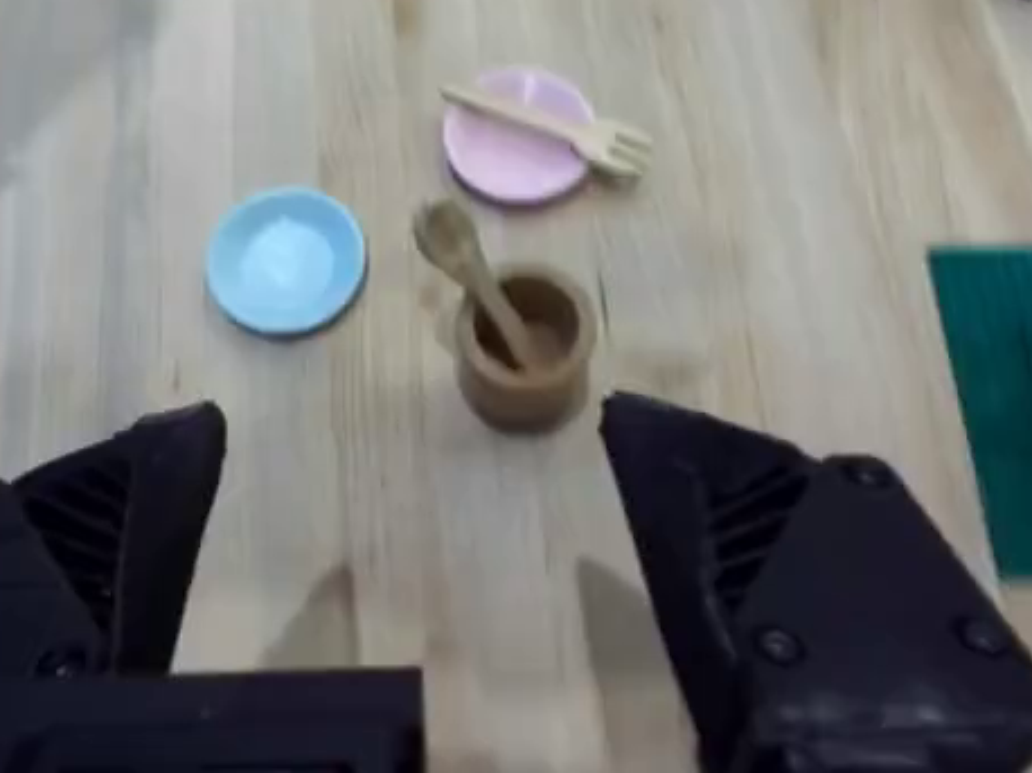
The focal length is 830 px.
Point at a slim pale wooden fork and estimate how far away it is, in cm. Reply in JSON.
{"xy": [611, 143], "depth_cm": 41.1}
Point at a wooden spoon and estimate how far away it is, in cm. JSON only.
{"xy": [447, 235], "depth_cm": 31.7}
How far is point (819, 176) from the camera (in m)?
0.418
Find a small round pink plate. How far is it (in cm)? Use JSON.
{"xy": [517, 165], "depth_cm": 42.1}
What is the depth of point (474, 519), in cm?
37.3
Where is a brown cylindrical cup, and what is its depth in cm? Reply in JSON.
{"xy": [521, 400], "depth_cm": 34.1}
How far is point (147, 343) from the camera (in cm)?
40.6
